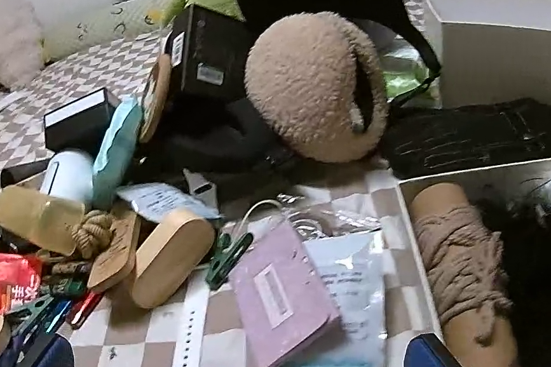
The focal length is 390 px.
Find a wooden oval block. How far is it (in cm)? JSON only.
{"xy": [171, 254], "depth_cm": 29.8}
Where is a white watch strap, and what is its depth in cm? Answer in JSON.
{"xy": [190, 359], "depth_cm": 26.1}
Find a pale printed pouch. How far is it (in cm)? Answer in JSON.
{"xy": [355, 289], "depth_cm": 23.9}
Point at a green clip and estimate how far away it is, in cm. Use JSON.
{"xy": [228, 258], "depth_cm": 30.7}
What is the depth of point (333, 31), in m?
0.32
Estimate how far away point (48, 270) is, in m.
0.36
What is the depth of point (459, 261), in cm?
20.5
